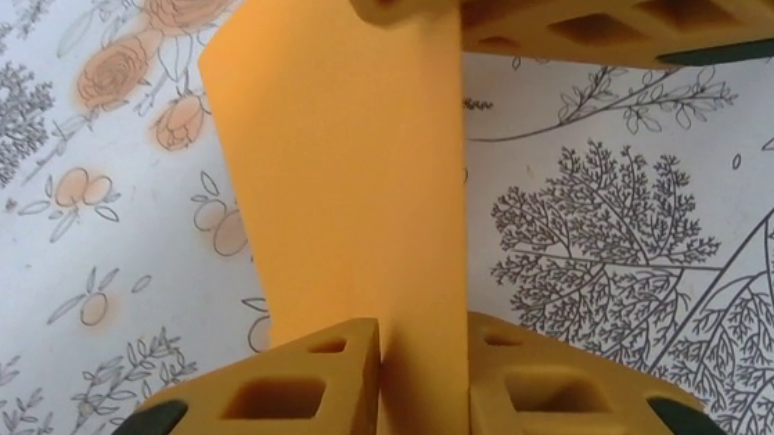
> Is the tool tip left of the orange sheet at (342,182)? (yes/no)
No.
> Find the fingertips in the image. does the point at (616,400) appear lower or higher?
Lower.
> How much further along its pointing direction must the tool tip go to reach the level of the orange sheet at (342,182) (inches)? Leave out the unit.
1.3
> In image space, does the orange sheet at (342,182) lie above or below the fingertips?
Above.
